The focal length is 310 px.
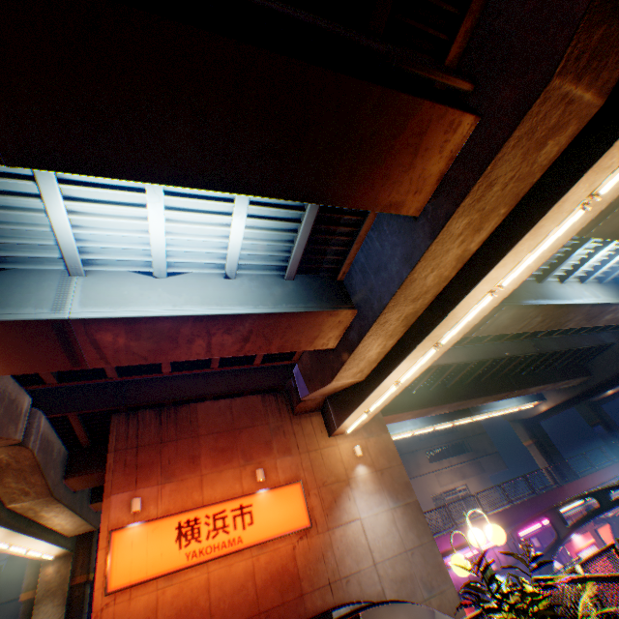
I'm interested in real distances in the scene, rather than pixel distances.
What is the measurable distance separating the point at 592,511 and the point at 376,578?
1074cm

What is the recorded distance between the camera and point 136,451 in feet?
39.2

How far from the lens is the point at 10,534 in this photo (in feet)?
41.2

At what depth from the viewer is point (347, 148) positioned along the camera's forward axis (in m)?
5.34

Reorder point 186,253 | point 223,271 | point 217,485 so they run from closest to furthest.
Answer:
point 186,253, point 223,271, point 217,485

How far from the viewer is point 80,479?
14031 mm

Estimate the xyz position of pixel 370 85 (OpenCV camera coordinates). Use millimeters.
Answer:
(928, -3383, 4676)

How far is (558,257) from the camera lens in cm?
1350

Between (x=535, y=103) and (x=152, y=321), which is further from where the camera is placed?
(x=152, y=321)

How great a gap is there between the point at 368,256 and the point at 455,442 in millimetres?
47332

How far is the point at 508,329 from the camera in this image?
14242 mm

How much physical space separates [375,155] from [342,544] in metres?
13.5

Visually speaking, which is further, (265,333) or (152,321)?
(265,333)

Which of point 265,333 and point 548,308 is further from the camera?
point 548,308

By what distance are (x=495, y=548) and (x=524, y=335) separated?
41.5ft

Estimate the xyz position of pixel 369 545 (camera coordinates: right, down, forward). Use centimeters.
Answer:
(239, 930, 1223)

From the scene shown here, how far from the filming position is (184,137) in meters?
4.53

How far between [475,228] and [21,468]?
52.9 feet

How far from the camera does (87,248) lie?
7184 mm

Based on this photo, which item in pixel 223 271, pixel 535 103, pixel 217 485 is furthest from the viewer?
pixel 217 485

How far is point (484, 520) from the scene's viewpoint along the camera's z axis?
18531 mm

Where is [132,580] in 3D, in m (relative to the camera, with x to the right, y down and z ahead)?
(-5.45, 8.38, 9.55)

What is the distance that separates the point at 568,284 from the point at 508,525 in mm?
14794
